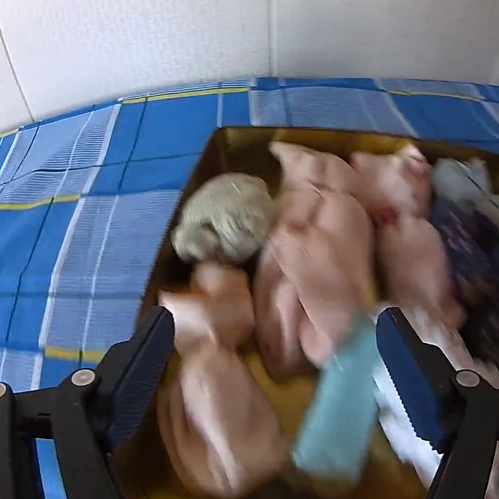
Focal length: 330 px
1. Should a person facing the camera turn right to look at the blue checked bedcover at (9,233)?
Yes.
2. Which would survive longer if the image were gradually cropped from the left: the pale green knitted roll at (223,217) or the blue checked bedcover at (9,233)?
The pale green knitted roll.
